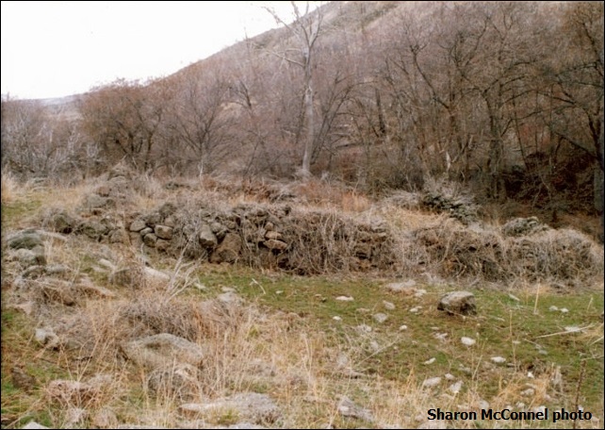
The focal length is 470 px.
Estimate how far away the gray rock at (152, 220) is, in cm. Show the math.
Opposite edges: (145, 223), (160, 214)
Physical span ≈ 24.5 cm
Span in the image = √((160 - 145)² + (223 - 214)²) = 17 px
Depth = focal length · physical span / span in the image = 470 · 24.5 / 17 = 677.4 cm
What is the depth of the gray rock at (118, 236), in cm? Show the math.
Opposite edges: (107, 236), (129, 236)
Physical span ≈ 29.3 cm
Span in the image = 129 - 107 = 22 px
Depth = focal length · physical span / span in the image = 470 · 29.3 / 22 = 626.0 cm
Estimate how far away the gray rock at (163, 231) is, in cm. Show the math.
Opposite edges: (154, 232), (173, 232)
Physical span ≈ 26.3 cm
Span in the image = 173 - 154 = 19 px
Depth = focal length · physical span / span in the image = 470 · 26.3 / 19 = 650.6 cm
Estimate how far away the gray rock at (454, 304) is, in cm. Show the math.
Opposite edges: (437, 306), (476, 306)
Physical span ≈ 38.4 cm
Span in the image = 476 - 437 = 39 px
Depth = focal length · physical span / span in the image = 470 · 38.4 / 39 = 462.8 cm
